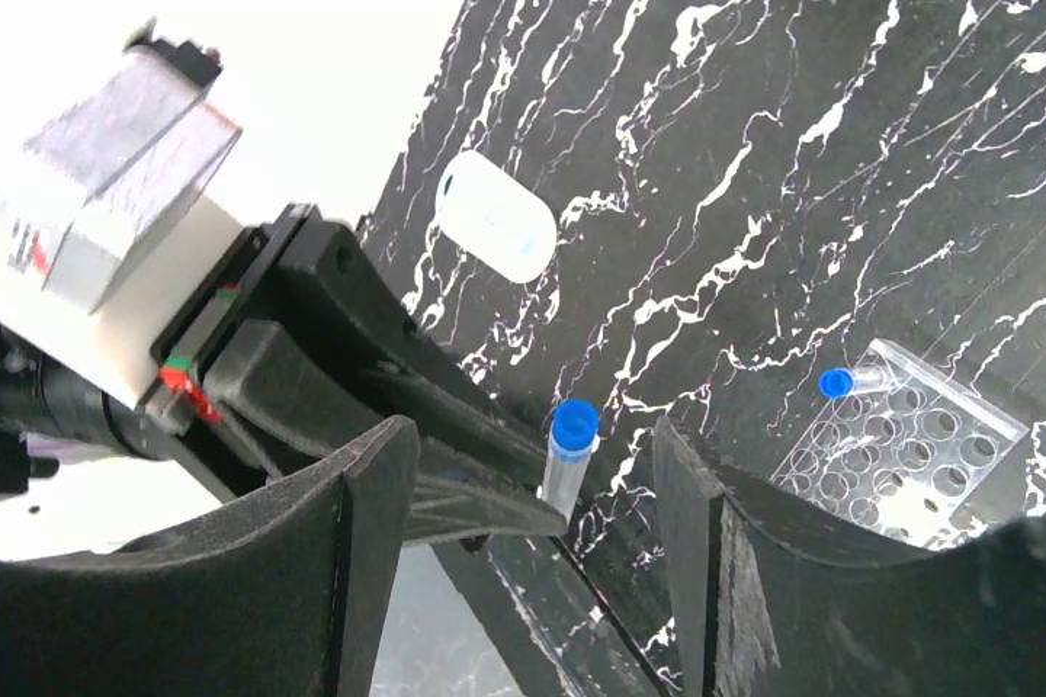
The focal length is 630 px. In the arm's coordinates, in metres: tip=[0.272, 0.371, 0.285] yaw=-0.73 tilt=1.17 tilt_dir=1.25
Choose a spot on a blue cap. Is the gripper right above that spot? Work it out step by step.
Blue cap: pixel (574, 427)
Going straight down, the gripper lands at: (872, 431)
Offset right in the picture: about -0.011 m
Offset up in the picture: about 0.001 m
Picture right, in the arm's axes = (cos(yaw), sin(yaw)) = (cos(-0.73), sin(-0.73)) = (0.745, -0.667)
Picture up, in the arm's axes = (-sin(yaw), cos(yaw)) = (0.667, 0.745)
Move = offset right * picture right + offset up * picture up = -0.011 * (0.745, -0.667) + 0.001 * (0.667, 0.745) = (-0.008, 0.008) m
Goal = tip + move = (0.272, 0.371) + (-0.008, 0.008) = (0.264, 0.379) m
Length of the move = sqrt((-0.008)^2 + 0.008^2) = 0.011 m
Lined up (within 0.02 m)? 0.011 < 0.02, so yes
